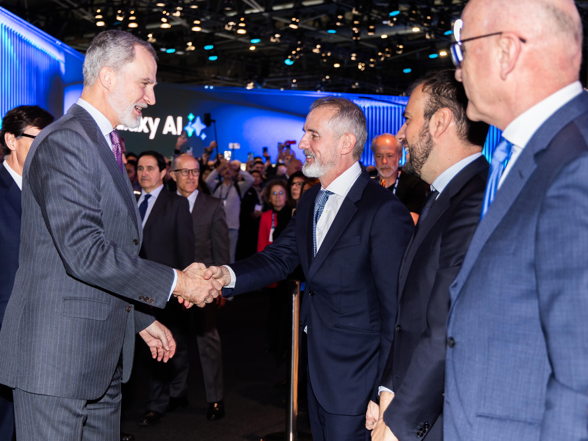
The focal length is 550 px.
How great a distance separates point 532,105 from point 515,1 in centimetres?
23

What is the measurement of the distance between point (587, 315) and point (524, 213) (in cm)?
24

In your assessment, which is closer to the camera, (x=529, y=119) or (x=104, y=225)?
(x=529, y=119)

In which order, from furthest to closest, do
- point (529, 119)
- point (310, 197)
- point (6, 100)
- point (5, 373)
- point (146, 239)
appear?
point (6, 100)
point (146, 239)
point (310, 197)
point (5, 373)
point (529, 119)

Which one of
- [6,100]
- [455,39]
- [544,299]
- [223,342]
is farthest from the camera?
[6,100]

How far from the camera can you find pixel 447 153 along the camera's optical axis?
6.03ft

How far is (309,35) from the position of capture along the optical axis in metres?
18.2

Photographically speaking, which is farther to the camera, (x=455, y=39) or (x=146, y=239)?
(x=146, y=239)

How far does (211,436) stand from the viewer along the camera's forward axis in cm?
397

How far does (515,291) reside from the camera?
1.10 metres

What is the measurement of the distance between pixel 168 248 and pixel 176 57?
1837 cm

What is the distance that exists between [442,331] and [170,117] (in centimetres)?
1488

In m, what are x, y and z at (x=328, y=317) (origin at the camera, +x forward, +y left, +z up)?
(2.33, -0.15, -0.41)

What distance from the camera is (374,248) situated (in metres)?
2.27

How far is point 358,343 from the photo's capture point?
2.29 meters

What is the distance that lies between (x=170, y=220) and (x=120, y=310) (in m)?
2.23

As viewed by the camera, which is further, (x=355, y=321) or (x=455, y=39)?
(x=355, y=321)

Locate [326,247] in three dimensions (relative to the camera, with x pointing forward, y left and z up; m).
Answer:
(2.36, -0.14, -0.12)

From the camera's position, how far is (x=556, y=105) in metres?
1.14

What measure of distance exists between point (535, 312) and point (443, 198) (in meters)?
0.72

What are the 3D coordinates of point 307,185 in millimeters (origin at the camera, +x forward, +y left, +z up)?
(5661, -142, 356)

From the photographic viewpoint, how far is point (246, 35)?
679 inches

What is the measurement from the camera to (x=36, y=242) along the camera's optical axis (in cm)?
201
